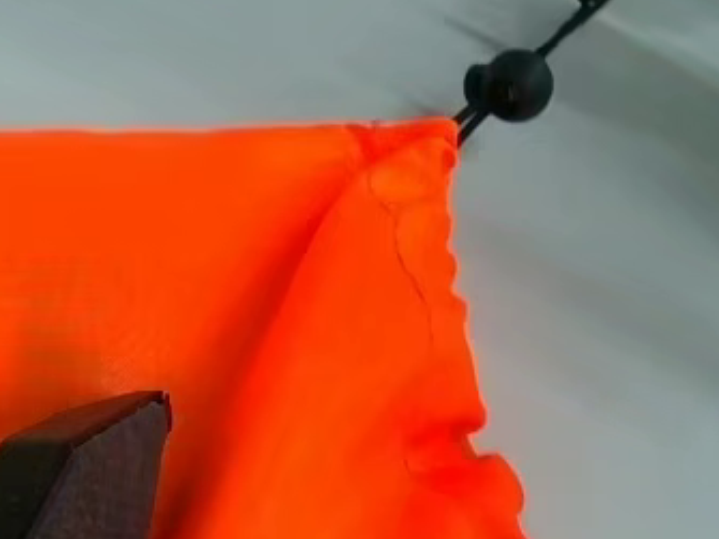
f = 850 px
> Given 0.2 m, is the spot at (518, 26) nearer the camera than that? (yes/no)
no
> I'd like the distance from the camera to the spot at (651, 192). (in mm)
225 mm
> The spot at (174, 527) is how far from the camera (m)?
0.101 m
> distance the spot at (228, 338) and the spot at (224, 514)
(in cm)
2.8 cm
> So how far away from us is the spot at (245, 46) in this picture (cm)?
22.2 cm
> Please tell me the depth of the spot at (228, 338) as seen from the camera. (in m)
0.123 m
